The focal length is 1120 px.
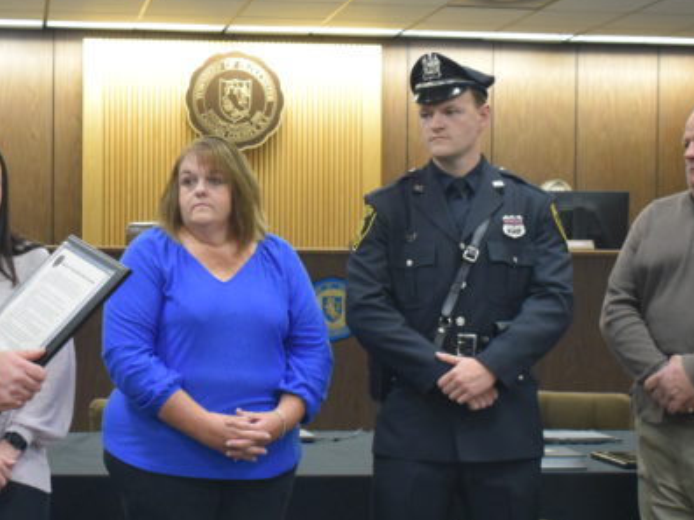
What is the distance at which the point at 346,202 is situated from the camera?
958cm

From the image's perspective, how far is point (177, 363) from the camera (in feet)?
8.87

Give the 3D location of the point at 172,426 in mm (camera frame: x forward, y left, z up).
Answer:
(2625, 412, -394)

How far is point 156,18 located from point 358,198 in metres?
2.26

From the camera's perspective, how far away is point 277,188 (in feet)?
30.9

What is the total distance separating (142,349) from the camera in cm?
267

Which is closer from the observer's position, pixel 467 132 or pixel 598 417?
pixel 467 132

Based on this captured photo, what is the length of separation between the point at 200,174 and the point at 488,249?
0.76 metres

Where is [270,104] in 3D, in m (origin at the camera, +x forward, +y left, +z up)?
(9.29, 0.63, 1.28)

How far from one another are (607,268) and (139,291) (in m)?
3.69

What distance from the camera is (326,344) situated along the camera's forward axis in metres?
2.90

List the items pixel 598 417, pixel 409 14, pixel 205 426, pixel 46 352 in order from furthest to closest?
1. pixel 409 14
2. pixel 598 417
3. pixel 205 426
4. pixel 46 352

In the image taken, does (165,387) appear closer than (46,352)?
No

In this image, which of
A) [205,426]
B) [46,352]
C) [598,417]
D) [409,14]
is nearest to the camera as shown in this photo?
[46,352]

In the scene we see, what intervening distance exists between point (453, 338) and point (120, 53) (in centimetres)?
685

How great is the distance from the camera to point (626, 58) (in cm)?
1028

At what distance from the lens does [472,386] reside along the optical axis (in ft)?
9.04

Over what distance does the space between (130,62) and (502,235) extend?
674 centimetres

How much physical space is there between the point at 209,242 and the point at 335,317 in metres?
2.22

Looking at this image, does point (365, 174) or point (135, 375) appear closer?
point (135, 375)

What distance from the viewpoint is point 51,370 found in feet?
8.93

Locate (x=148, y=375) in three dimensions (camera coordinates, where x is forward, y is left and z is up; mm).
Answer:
(2617, 469, -273)

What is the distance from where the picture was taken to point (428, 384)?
2.78 metres
